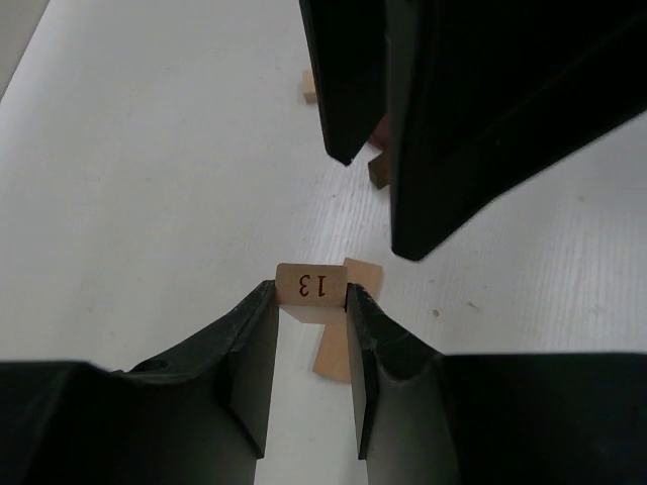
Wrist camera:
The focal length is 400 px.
[INFO] depth at the surface at <272, 252>: 33.3 cm
[INFO] more distant of the surface at <108, 91> / the surface at <570, 342>: the surface at <108, 91>
[INFO] the surface at <283, 188> depth: 34.6 cm
[INFO] depth difference (the surface at <232, 132> farther than the surface at <553, 231>): 6.6 cm
